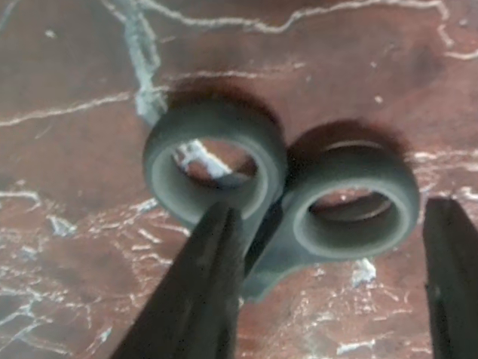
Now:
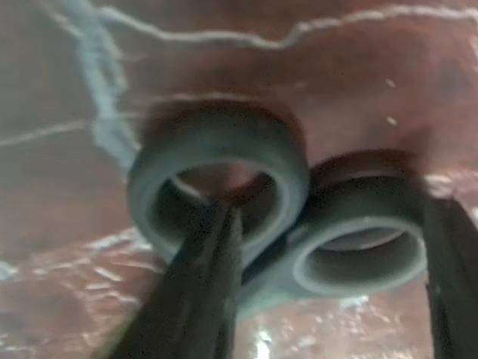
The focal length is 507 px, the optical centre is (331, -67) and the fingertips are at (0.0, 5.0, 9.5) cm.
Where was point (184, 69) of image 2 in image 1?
[204, 49]
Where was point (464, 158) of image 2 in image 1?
[446, 136]
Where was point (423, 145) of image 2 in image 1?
[407, 122]
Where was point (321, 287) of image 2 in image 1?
[327, 251]
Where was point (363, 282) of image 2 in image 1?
[365, 245]
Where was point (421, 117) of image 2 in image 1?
[403, 96]
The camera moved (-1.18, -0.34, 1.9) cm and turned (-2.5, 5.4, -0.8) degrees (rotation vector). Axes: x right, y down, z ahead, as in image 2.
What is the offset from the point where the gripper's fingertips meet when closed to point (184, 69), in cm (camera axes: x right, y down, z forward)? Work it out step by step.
Match in image 1: (204, 49)
Lens distortion: small
Corrected for the turn = (204, 49) rotated by (2.5, -5.4, 0.8) degrees = (152, 27)
Shift in y = 27 − 69 = -42 px
Pixels from centre = 27 − (-67) = 94 px
Depth = (focal length × move down − pixels from centre × move ahead) / shift = (507 × (-0.34) − 94 × 1.9) / (-42) = (-172.38 − 178.6) / (-42) = -350.98 / (-42) = 8.4 cm
Right of the camera = (x − centre x) × depth / focal length = (184 − 331) × 8.4 / 507 = -2.4 cm
Down from the camera = (y − centre y) × depth / focal length = (69 − (-67)) × 8.4 / 507 = 2.3 cm
Offset = (right, down, depth) − fingertips = (-2.4, 2.3, 8.4) − (0.0, 5.0, 9.5) = (-2.4, -2.7, -1.1) cm
Between the fingers? no
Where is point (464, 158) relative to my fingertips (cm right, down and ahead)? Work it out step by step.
Match in image 1: (446, 136)
Lens distortion: small
Corrected for the turn = (446, 136) rotated by (2.5, -5.4, 0.8) degrees = (393, 109)
Shift in x = 393 − 464 = -71 px
Pixels from centre = 393 − 331 = 62 px
Depth = (focal length × move right − pixels from centre × move ahead) / shift = (507 × (-1.18) − 62 × 1.9) / (-71) = (-598.26 − 117.8) / (-71) = -716.06 / (-71) = 10.1 cm
Right of the camera ≈ 2.7 cm
Down from the camera ≈ 4.2 cm
Offset = (right, down, depth) − fingertips = (2.7, 4.2, 10.1) − (0.0, 5.0, 9.5) = (2.7, -0.8, 0.6) cm
Between the fingers? maybe
